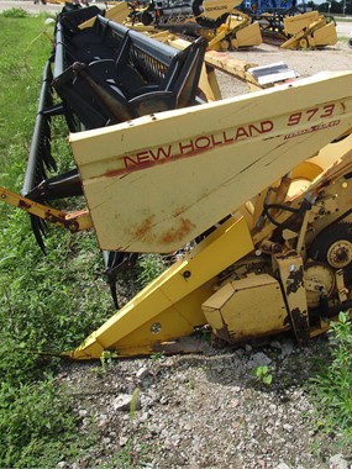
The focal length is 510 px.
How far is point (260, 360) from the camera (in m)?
2.977
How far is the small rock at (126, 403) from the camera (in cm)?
268.8
